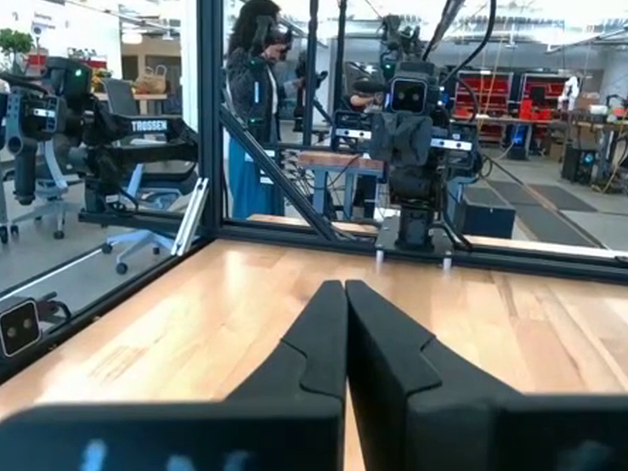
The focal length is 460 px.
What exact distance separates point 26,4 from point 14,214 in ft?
8.414

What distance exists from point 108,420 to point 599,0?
237.97 inches

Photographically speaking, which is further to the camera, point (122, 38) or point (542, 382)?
point (122, 38)

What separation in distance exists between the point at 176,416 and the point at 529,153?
20.258 ft

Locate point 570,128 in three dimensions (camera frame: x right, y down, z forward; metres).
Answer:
(2.941, -1.232, 5.243)

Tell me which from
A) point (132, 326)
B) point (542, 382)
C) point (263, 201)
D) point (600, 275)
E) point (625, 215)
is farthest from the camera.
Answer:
point (625, 215)

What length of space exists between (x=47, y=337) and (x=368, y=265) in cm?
46.1

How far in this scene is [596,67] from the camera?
16.362 ft

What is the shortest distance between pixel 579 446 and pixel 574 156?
20.176ft

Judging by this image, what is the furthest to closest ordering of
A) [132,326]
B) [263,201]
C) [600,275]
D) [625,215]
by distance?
[625,215] > [263,201] > [600,275] > [132,326]

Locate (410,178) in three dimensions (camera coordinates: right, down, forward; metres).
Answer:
(0.154, -0.090, 0.733)

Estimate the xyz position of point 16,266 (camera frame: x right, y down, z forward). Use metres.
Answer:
(-1.912, 0.200, 2.896)

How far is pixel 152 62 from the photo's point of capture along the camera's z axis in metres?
4.977

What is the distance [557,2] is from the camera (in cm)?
474.9

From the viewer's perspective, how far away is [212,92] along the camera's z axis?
30.47 inches

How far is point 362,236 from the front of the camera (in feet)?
2.740

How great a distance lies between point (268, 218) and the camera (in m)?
0.998

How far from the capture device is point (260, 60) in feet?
7.020

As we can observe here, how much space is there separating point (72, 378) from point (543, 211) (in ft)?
14.866

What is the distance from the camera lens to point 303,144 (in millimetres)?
2212

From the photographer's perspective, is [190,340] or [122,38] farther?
[122,38]

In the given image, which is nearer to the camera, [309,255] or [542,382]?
[542,382]

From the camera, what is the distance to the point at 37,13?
4675 millimetres
